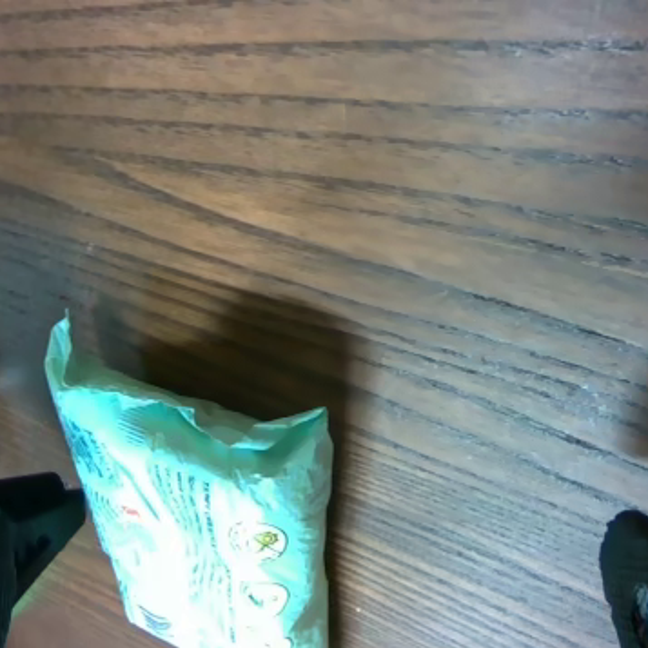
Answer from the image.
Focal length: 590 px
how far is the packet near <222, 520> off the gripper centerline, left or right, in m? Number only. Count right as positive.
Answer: -0.022
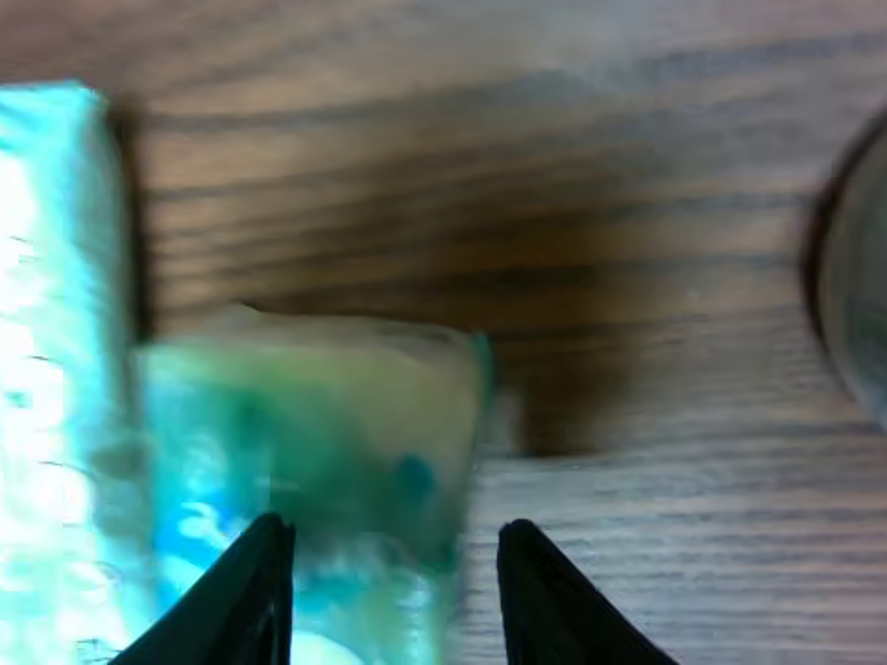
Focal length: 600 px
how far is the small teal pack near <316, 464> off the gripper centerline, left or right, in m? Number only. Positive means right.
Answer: -0.014
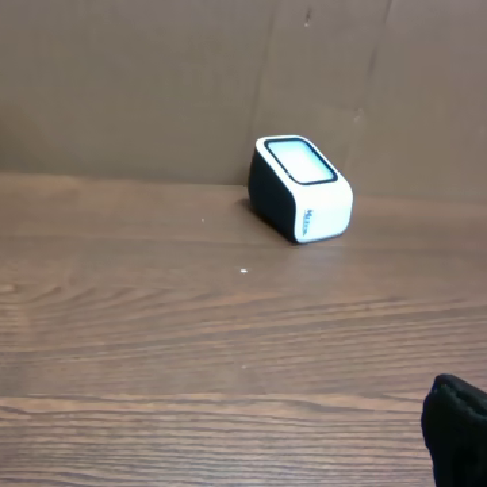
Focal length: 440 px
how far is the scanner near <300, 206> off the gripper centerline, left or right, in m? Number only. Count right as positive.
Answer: 0.119
